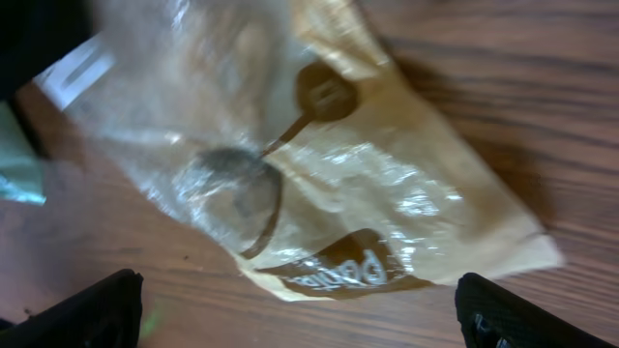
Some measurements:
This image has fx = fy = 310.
Input: What's the spacing between the jaw tips and the green packet? A rough figure will do. Say it as you would aloud.
Output: Nineteen centimetres
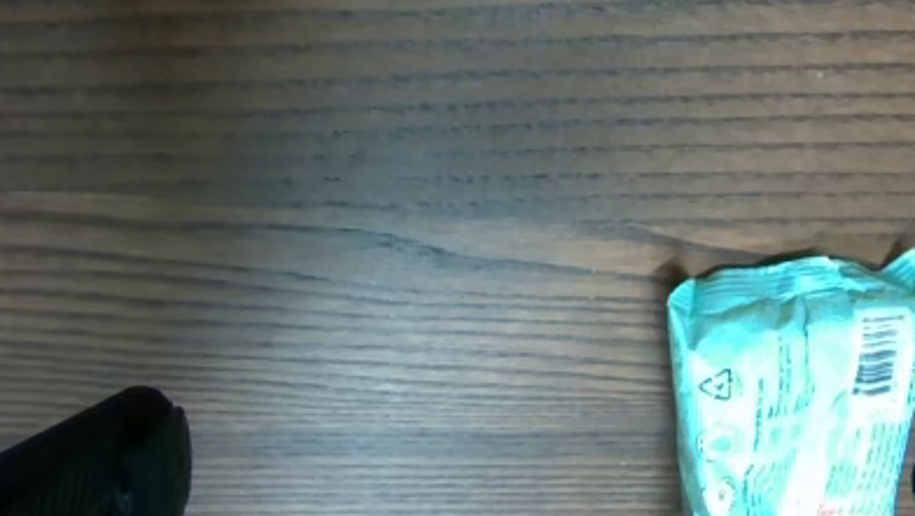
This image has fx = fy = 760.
Input: What's the spacing between the jaw tips and the teal packet at pixel (x=801, y=335)? A rough figure will do. Say it as you would aloud.
Output: Thirteen centimetres
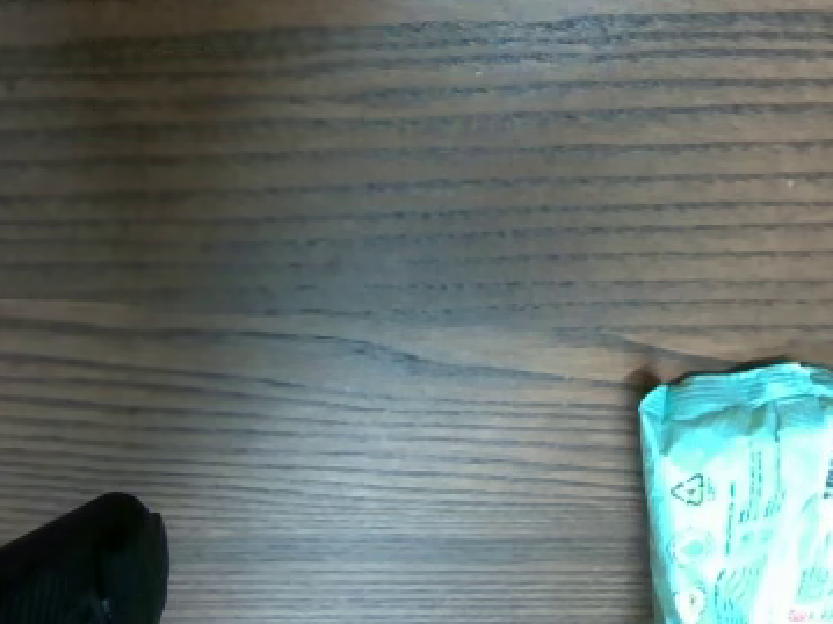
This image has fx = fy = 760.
Input: What's the spacing between the jaw tips and the teal packet at pixel (x=773, y=441)? A rough figure will do. Say it as you would aloud.
Output: Thirteen centimetres
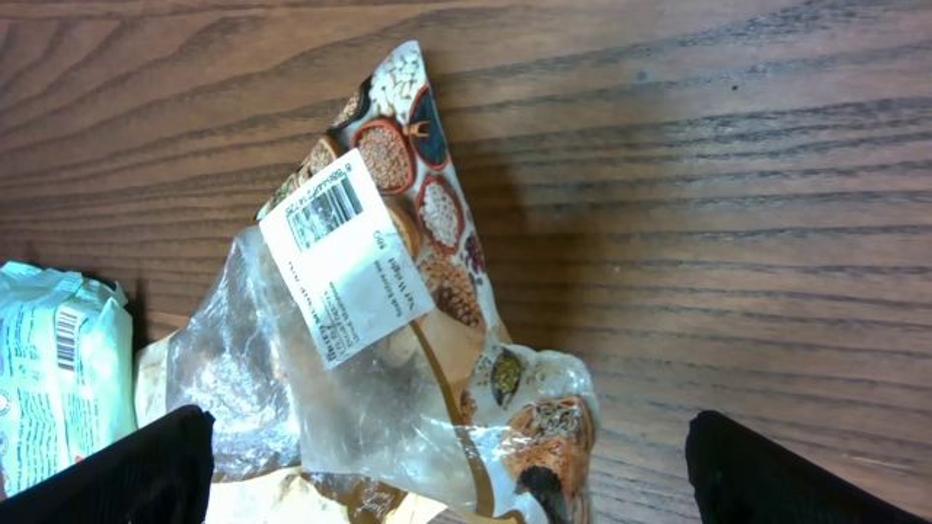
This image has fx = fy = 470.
Input: What's the spacing between the jaw tips and the barcode at pixel (x=328, y=210)? A rough figure will do. Say it as you would aloud.
Output: Seven centimetres
